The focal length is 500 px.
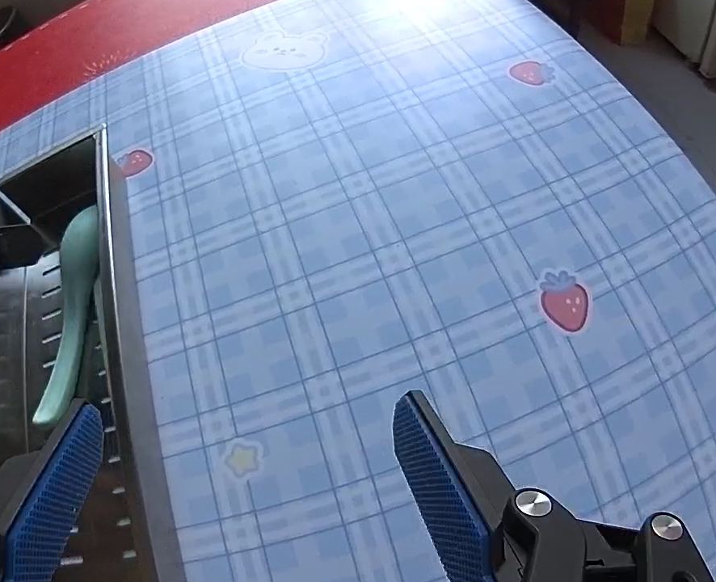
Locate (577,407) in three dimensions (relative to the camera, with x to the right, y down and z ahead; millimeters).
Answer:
(96, 49, 196)

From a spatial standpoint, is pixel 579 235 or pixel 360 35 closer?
pixel 579 235

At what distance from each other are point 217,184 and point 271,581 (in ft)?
0.698

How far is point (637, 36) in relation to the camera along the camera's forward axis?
51.49 inches

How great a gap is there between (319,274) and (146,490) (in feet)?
0.417

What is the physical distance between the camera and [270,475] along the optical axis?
0.653 feet

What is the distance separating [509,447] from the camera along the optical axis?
19.3cm

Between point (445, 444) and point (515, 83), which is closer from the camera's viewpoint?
point (445, 444)

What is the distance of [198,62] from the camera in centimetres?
34.0

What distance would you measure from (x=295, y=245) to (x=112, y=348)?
104 mm

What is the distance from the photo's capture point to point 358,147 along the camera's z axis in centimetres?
27.6

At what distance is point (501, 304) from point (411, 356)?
4.8cm

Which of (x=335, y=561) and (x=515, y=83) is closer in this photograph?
(x=335, y=561)

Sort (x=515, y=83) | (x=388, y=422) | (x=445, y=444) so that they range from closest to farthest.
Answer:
1. (x=445, y=444)
2. (x=388, y=422)
3. (x=515, y=83)

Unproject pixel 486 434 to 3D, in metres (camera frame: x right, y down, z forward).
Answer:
(0.055, 0.058, 0.197)

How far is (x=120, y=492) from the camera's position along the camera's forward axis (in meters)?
0.199

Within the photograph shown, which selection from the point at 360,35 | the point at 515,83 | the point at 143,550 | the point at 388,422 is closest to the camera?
the point at 143,550

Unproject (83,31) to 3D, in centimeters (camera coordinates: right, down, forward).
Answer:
(-27.2, -27.7, 41.2)

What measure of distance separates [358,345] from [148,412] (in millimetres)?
99

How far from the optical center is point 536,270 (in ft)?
0.747

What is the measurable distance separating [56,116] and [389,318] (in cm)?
32.7

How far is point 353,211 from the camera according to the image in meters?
0.256

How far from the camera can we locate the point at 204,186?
10.94 inches
